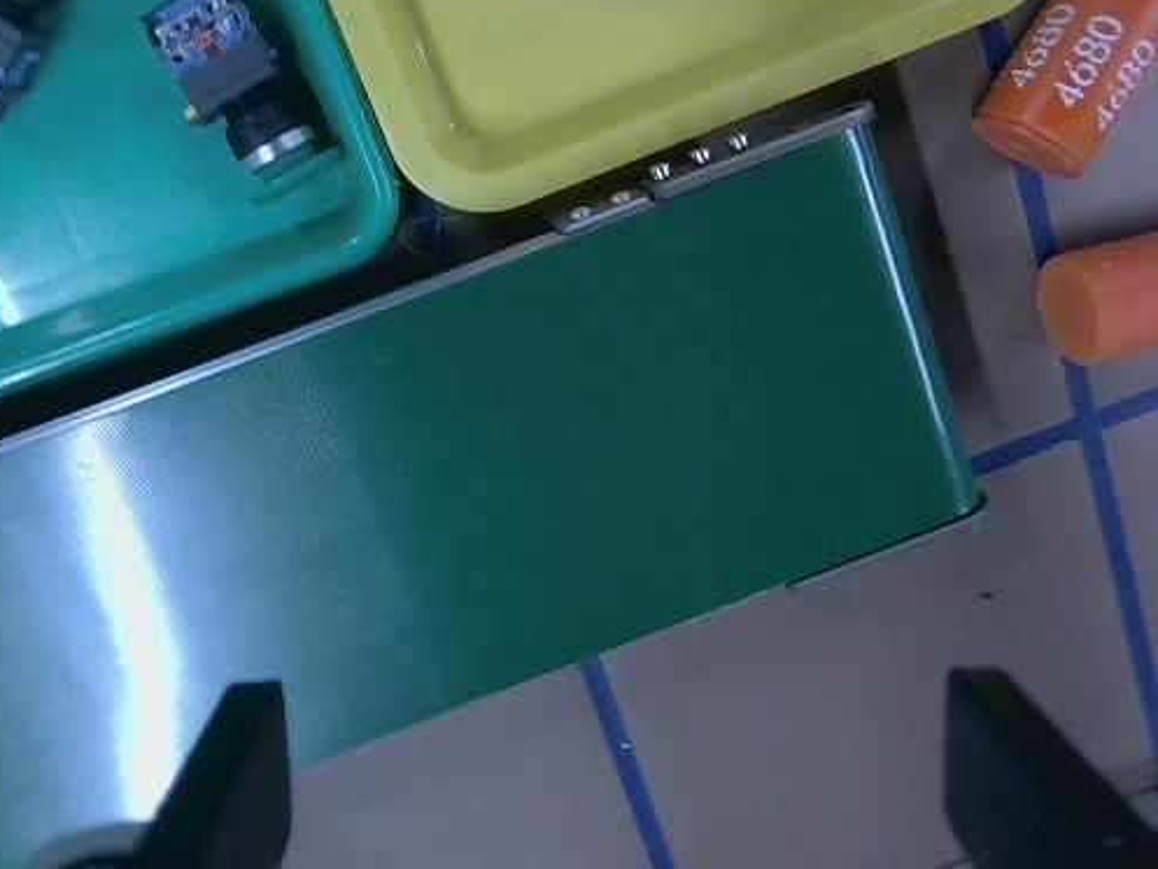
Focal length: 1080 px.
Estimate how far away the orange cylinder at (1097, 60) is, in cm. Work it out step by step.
Physical span ≈ 4.4 cm
Edge pixels: (1036, 21), (1138, 87)
Span in the image = √((1138 - 1036)² + (87 - 21)²) = 121 px
Depth = focal length · physical span / span in the image = 1080 · 4.4 / 121 = 39.3 cm
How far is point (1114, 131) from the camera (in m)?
0.45
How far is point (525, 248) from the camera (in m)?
0.37
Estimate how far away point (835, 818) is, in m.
0.50
